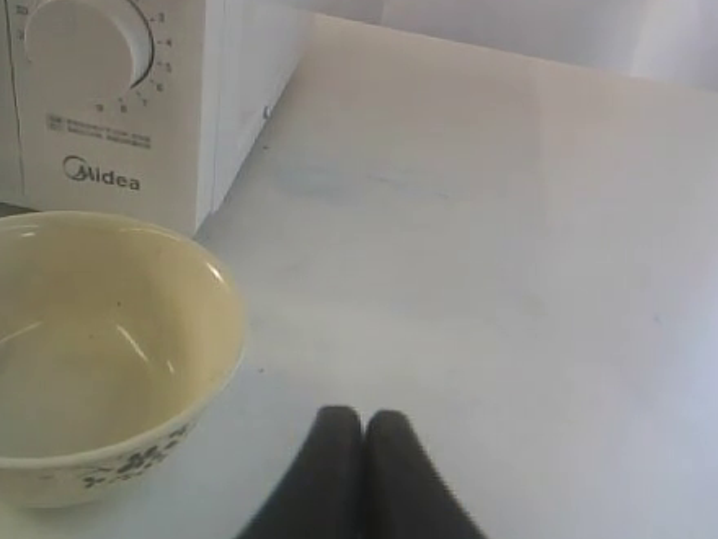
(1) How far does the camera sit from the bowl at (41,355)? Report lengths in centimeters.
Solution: 32.6
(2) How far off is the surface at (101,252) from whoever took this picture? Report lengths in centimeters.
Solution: 32.9
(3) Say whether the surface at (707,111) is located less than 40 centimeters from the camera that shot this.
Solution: No.
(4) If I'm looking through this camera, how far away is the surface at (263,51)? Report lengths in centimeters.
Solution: 45.4
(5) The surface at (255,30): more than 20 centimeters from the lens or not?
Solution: Yes.
